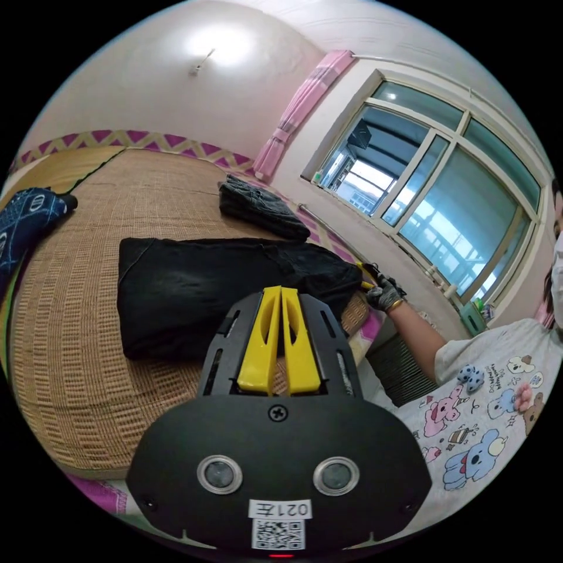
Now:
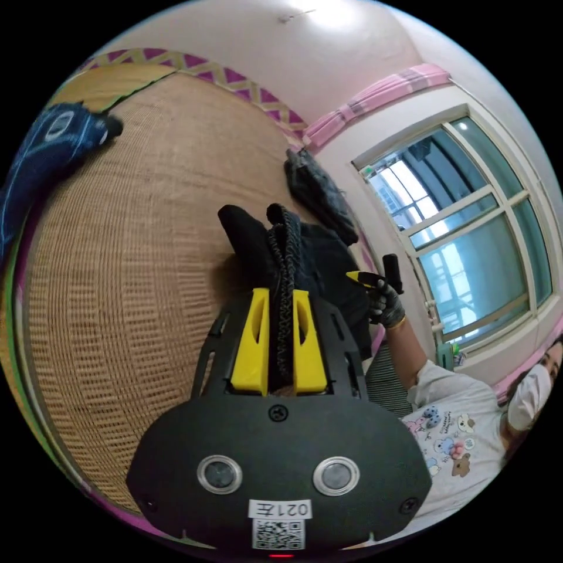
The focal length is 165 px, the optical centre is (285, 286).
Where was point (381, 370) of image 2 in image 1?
[409, 363]
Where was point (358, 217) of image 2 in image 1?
[324, 220]
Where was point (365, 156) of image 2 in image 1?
[311, 165]
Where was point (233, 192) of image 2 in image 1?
[155, 222]
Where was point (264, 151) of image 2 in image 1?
[199, 190]
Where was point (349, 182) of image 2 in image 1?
[306, 194]
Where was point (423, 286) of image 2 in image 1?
[416, 257]
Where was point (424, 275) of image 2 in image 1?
[413, 246]
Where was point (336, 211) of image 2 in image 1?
[269, 211]
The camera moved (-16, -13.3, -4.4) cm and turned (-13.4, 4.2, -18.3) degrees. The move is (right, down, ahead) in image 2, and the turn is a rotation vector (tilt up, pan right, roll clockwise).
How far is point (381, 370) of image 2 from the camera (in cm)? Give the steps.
In image 1: (409, 363)
Lens distortion: too large to triangulate
Estimated depth ≈ 106.5 cm
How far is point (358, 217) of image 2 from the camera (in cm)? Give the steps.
In image 1: (324, 220)
Lens distortion: too large to triangulate
Estimated depth ≈ 119.6 cm
